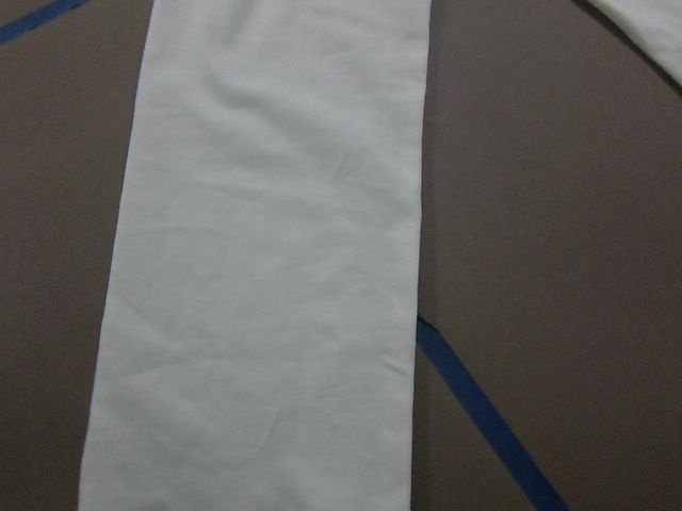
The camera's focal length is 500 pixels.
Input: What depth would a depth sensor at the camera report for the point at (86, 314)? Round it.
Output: Roughly 0.19 m.
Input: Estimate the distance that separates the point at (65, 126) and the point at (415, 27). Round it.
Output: Around 0.16 m, point to point.
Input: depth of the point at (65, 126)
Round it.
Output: Its depth is about 0.21 m.
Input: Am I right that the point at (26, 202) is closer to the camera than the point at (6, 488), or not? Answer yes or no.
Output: no
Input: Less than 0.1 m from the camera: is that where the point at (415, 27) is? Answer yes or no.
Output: no
